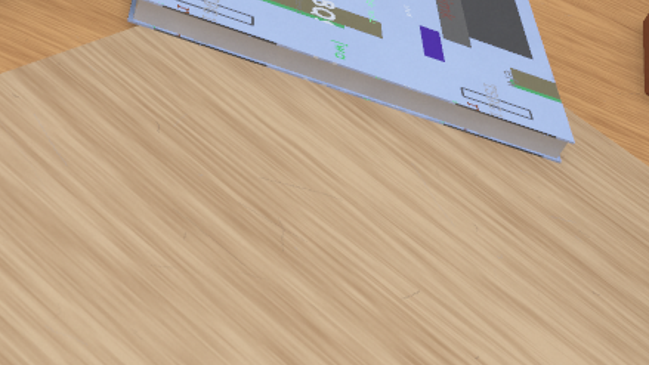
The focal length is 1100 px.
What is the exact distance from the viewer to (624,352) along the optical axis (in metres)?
0.409

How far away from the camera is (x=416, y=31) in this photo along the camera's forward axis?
1.668ft

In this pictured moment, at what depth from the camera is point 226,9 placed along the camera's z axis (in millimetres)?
457

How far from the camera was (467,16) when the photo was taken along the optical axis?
54.1 centimetres

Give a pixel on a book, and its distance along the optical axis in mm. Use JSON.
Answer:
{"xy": [346, 12], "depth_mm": 496}

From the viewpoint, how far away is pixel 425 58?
1.615 ft

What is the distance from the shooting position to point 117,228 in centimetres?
35.2
